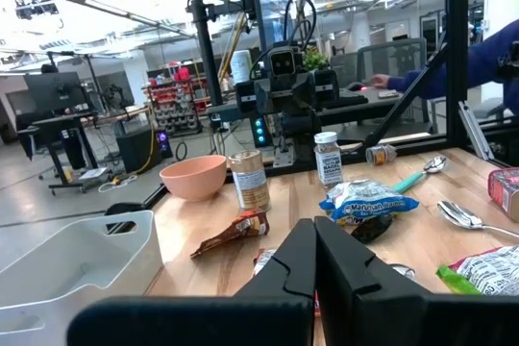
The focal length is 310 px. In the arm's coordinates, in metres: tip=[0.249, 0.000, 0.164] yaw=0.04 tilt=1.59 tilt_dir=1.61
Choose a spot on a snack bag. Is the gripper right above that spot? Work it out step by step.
Snack bag: pixel (360, 200)
Where the gripper would land: below the picture
Error right in the picture ≈ 0.076 m
Error up in the picture ≈ 0.310 m
Picture right, in the arm's axes = (cos(yaw), sin(yaw)) = (cos(0.04), sin(0.04)) = (0.999, 0.040)
Picture up, in the arm's axes = (-sin(yaw), cos(yaw)) = (-0.040, 0.999)
Move = error right × picture right + error up × picture up = 0.076 × (0.999, 0.040) + 0.310 × (-0.040, 0.999) = (0.064, 0.313) m
Goal = tip + move = (0.249, 0.000) + (0.064, 0.313) = (0.313, 0.313) m
Length of the move = √(0.064² + 0.313²) = 0.319 m
Lined up (within 0.02 m)? 0.319 ≥ 0.02, so no
